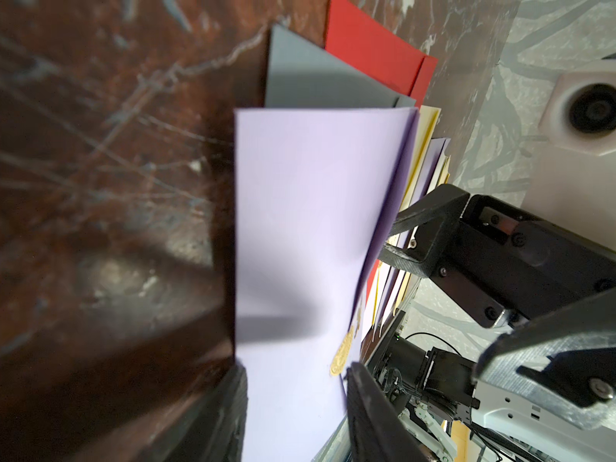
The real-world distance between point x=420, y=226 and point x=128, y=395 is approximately 193 mm.
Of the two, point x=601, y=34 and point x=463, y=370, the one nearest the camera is point x=463, y=370.
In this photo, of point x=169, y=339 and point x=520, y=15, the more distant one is point x=520, y=15.
